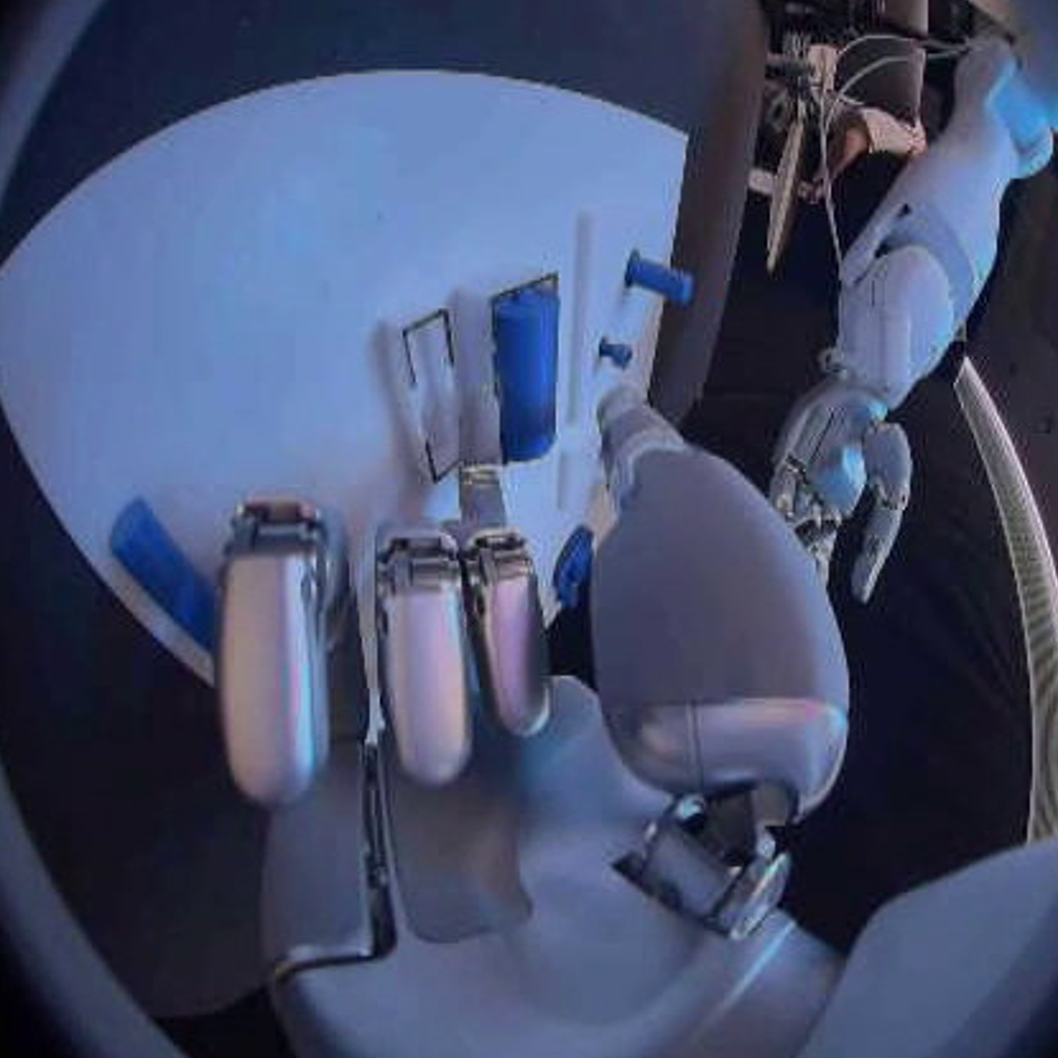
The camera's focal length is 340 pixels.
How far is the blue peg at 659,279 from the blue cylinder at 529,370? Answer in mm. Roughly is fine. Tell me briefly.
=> Around 123mm, point to point.
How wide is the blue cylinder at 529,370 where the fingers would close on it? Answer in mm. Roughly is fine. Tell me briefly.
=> About 27mm, judging by the image.
